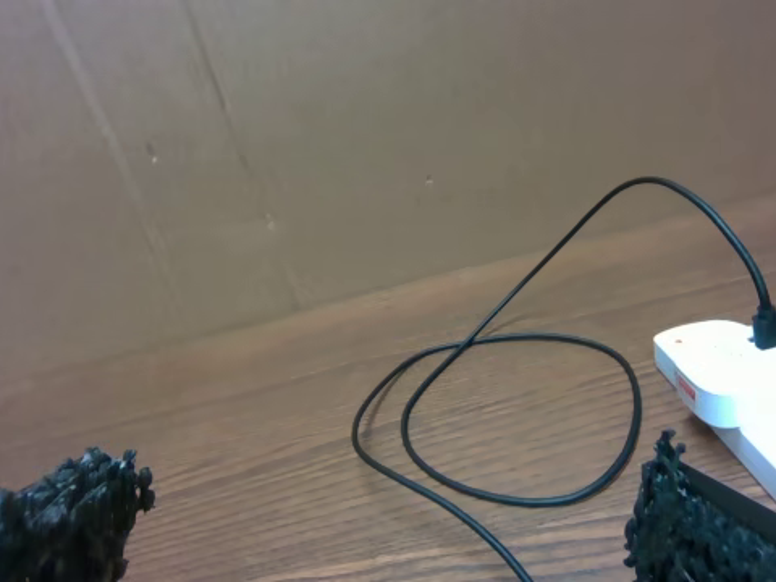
If the robot turned its wrist camera as little as possible so that the black plug ended up dead centre, would it turn left or right?
Right

Which side of the black plug do I put my fingers on to slide it closer to the gripper, left or right, in the camera view?
Right

